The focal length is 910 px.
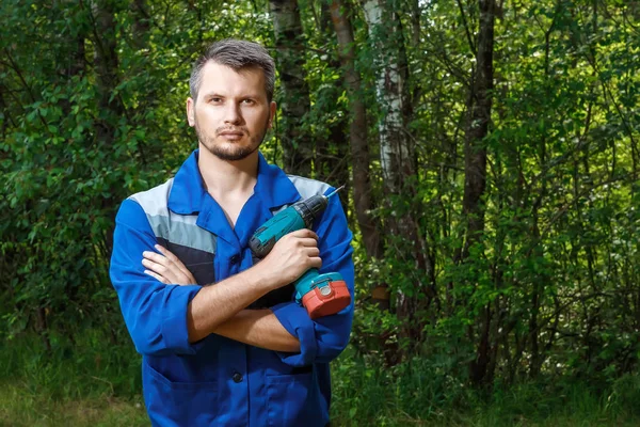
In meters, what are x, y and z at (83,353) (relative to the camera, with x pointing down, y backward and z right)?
(1.19, -7.67, -2.00)

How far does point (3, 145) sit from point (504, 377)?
413 cm

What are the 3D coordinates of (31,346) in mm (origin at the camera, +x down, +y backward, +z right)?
(1158, -7914, -2516)

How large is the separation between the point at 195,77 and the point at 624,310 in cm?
473

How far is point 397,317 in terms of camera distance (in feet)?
22.2

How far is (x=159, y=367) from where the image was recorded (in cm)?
271

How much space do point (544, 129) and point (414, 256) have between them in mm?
1374

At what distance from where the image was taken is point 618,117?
6.10 meters

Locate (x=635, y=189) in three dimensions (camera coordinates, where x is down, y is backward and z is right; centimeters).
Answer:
(-16, -600, 208)

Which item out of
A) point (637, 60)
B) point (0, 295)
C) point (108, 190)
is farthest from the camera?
point (0, 295)

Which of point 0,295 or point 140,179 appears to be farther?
point 0,295

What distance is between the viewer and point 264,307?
107 inches

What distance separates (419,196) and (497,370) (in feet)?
4.73

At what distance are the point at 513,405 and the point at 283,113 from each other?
9.84 feet

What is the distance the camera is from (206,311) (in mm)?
2533

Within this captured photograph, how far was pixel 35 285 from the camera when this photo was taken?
7.71m

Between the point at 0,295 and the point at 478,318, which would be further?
the point at 0,295

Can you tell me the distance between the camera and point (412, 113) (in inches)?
266

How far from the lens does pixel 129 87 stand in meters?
6.76

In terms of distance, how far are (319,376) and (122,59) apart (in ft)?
15.9

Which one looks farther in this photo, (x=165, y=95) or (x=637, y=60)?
(x=165, y=95)

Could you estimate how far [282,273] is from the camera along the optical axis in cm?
253

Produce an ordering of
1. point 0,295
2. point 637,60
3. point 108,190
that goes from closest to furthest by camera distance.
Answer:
point 637,60 < point 108,190 < point 0,295
